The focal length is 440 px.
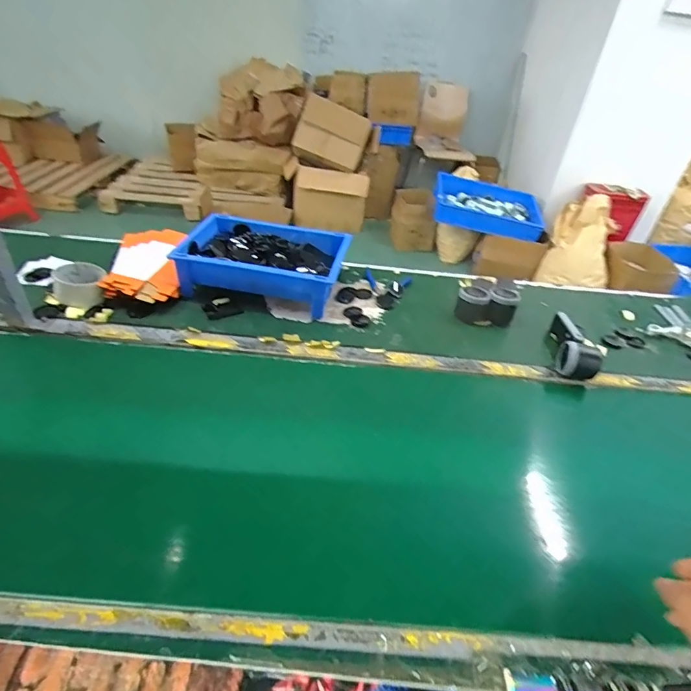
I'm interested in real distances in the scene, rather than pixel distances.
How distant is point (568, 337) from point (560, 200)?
2151 millimetres

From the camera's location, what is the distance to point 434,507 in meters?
0.68

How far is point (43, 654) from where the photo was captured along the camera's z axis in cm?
39.0

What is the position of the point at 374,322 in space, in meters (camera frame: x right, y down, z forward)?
(0.056, -0.044, 0.842)

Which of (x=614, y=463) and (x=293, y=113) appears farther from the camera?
(x=293, y=113)

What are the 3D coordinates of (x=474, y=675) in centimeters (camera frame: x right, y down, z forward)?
(11.6, 29.6, 40.0)

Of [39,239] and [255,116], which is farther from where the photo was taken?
[255,116]

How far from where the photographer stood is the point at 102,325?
0.81 m

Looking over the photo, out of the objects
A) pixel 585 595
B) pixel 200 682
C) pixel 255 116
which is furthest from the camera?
pixel 255 116

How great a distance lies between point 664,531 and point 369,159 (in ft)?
7.90

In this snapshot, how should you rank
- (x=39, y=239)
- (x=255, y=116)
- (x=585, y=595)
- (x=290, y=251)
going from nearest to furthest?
(x=585, y=595) < (x=290, y=251) < (x=39, y=239) < (x=255, y=116)

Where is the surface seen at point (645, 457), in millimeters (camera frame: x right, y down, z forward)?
(493, 185, 731)

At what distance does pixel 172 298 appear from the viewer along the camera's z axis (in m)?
0.84

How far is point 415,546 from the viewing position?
670 mm

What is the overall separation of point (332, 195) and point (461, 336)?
7.081ft

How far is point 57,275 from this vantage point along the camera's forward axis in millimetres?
871

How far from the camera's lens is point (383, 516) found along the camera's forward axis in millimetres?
672

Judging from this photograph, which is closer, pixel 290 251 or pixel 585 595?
pixel 585 595

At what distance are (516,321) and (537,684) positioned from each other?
0.61m

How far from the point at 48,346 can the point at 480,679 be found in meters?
0.85

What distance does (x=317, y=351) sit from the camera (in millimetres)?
767

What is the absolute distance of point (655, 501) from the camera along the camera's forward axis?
0.71m

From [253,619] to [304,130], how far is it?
2.42 metres
